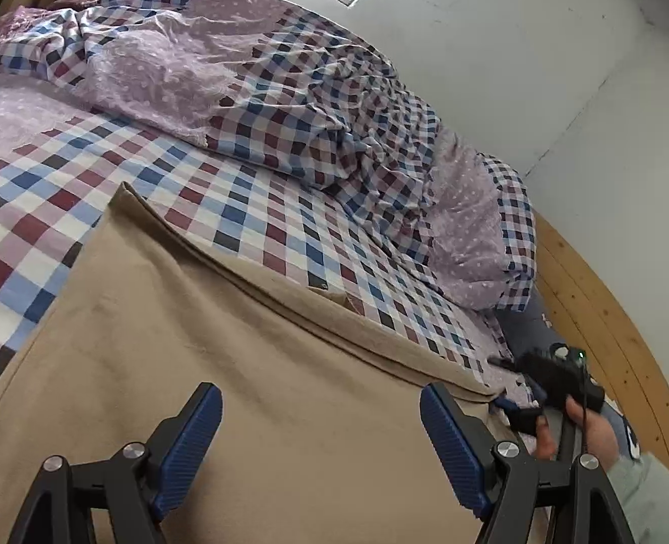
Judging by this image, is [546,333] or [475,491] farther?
[546,333]

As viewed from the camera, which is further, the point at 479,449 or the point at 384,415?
the point at 384,415

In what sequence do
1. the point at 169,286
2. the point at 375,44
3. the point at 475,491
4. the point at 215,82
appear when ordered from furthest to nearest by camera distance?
the point at 375,44
the point at 215,82
the point at 169,286
the point at 475,491

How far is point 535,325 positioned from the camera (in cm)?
81.0

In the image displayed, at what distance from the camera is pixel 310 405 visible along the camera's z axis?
187mm

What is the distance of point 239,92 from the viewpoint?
1.436 feet

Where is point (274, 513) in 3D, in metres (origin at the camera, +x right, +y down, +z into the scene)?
(-0.027, 0.112, 0.111)

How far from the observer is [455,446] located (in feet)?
0.254

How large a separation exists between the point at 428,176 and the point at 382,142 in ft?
0.523

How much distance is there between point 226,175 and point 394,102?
0.615m

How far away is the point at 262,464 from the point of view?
133 mm

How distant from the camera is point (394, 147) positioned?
74.0 centimetres

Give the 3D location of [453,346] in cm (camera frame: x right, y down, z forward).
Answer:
(19.2, 11.5, 46.3)

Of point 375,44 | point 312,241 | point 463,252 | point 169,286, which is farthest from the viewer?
point 375,44

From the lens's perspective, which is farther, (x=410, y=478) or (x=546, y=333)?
(x=546, y=333)

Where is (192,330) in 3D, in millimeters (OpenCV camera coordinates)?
(-85, 34, 171)

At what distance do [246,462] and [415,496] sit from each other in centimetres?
12.6

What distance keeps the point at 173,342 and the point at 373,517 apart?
154mm

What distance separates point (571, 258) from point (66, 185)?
4.669ft

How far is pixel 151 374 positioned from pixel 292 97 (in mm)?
524

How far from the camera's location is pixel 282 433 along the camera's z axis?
0.157 m

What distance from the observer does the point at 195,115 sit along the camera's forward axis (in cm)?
39.0

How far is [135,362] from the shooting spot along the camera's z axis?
0.128 metres
